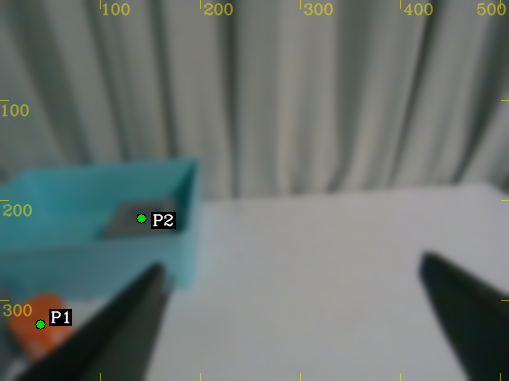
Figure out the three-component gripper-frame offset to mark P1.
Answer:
Left: 21.4 cm, down: 18.9 cm and forward: 12.1 cm.
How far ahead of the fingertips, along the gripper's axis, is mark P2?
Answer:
About 29.9 cm.
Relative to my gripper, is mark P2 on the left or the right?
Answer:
Left.
